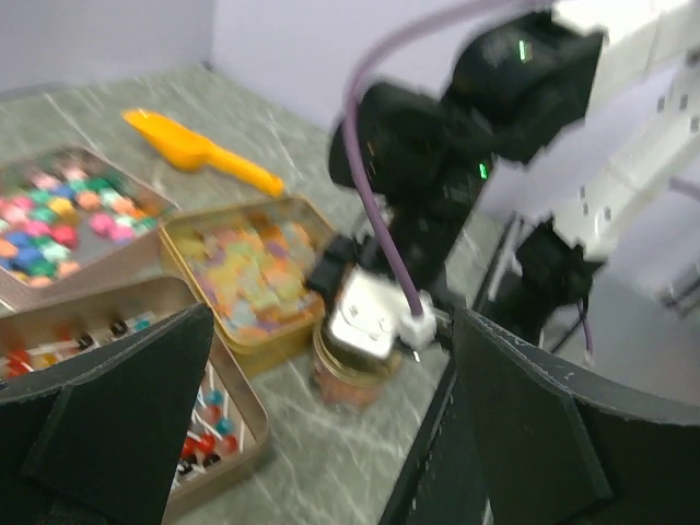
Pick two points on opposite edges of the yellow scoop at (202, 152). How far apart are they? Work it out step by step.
True size: about 4.9 cm
Endpoints: (193, 171), (209, 139)
Size in the image = sqrt((209 - 193)^2 + (171 - 139)^2) = 36 px
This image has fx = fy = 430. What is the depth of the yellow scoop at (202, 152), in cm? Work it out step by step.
Depth = focal length * true size / size in the image = 430 * 4.9 / 36 = 58.5 cm
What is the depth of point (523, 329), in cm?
54.7
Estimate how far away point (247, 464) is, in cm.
32.2
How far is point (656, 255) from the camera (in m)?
0.731
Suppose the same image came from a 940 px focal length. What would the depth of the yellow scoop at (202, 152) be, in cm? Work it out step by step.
Depth = focal length * true size / size in the image = 940 * 4.9 / 36 = 127.9 cm
